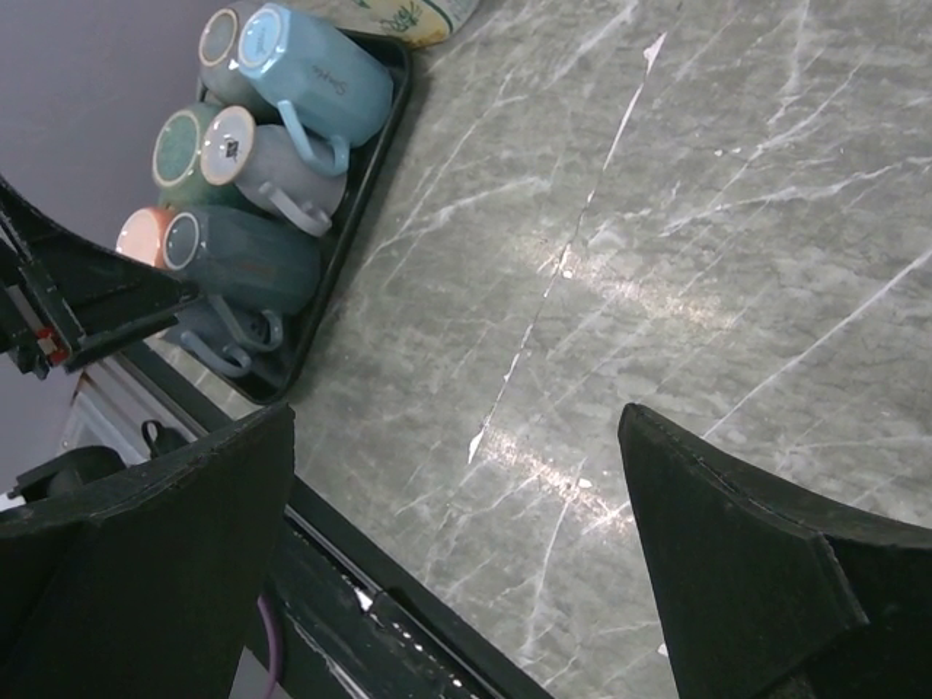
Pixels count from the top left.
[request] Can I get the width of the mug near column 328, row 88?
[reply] 8.1 centimeters
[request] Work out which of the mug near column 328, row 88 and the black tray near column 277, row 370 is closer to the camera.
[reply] the mug
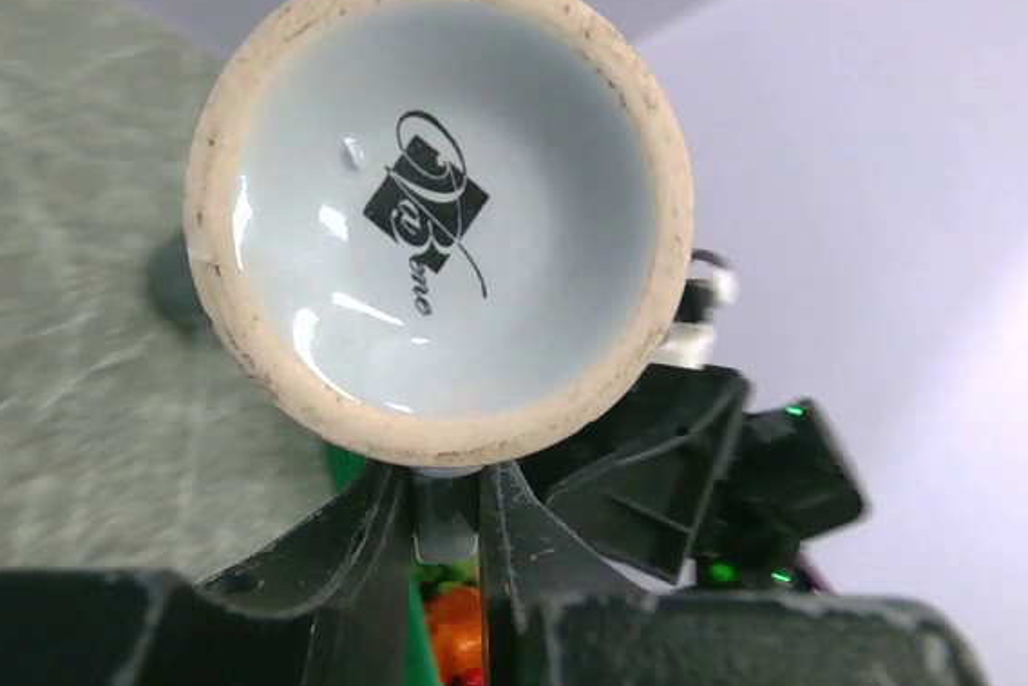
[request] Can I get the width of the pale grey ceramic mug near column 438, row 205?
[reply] 6.0 centimeters
